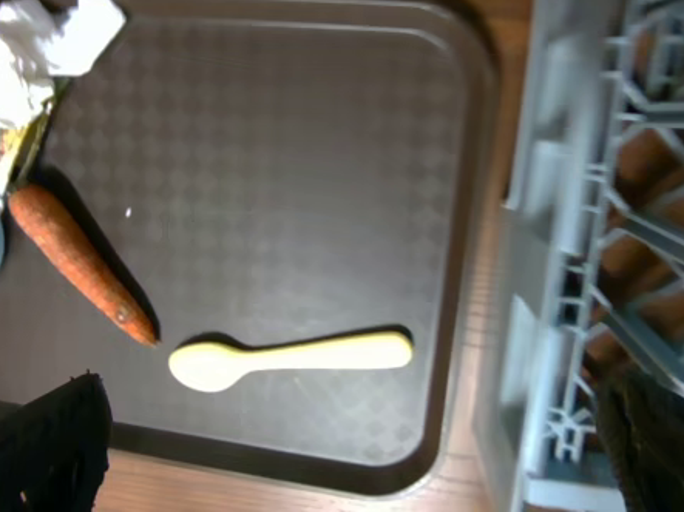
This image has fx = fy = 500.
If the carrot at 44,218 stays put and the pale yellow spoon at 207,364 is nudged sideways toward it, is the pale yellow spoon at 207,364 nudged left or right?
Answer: left
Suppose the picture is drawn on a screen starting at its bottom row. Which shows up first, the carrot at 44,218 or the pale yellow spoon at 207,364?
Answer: the pale yellow spoon
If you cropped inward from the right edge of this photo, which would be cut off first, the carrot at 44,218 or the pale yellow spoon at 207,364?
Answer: the pale yellow spoon
